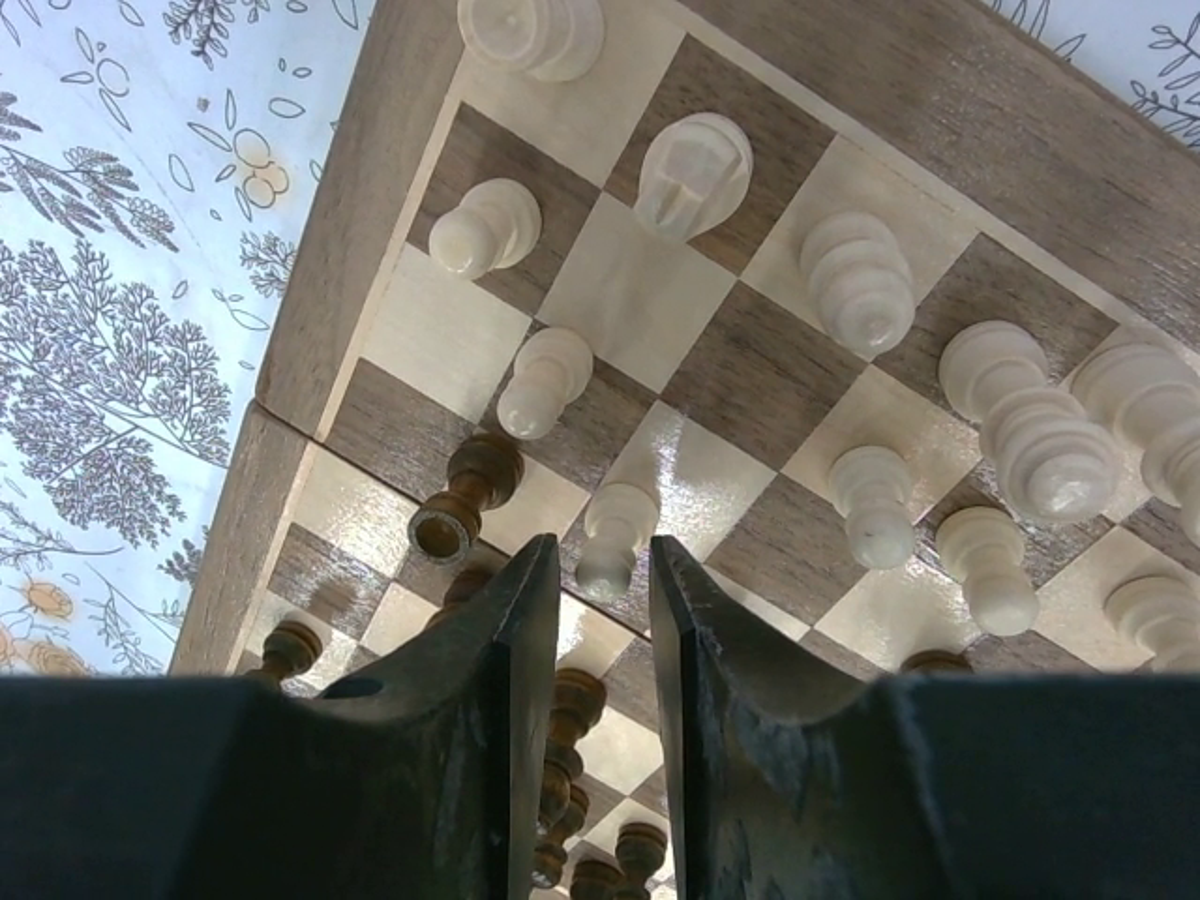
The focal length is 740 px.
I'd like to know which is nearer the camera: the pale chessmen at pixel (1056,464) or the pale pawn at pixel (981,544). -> The pale chessmen
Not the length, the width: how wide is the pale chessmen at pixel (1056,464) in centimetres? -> Approximately 1.5 cm
